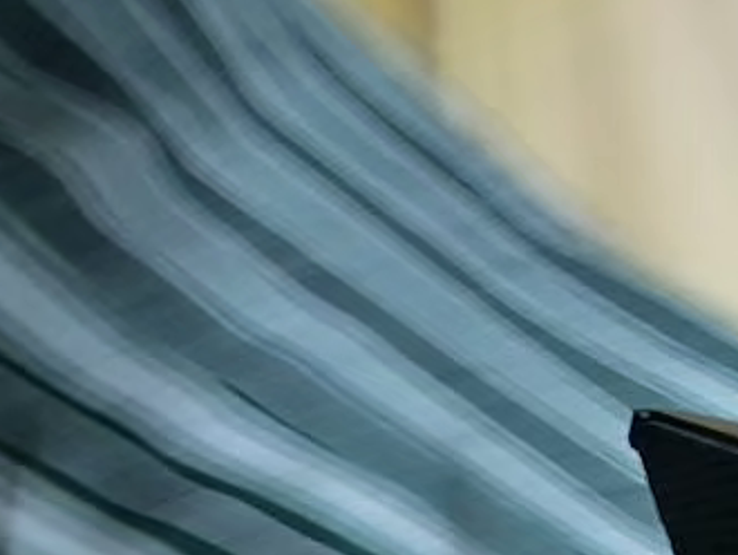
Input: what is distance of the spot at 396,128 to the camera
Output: 0.223 meters
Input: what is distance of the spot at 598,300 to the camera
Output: 0.241 meters
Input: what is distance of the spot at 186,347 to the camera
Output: 0.141 meters
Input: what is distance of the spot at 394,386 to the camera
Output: 0.172 meters
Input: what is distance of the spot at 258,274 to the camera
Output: 0.163 meters
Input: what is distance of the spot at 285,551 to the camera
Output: 0.132 meters
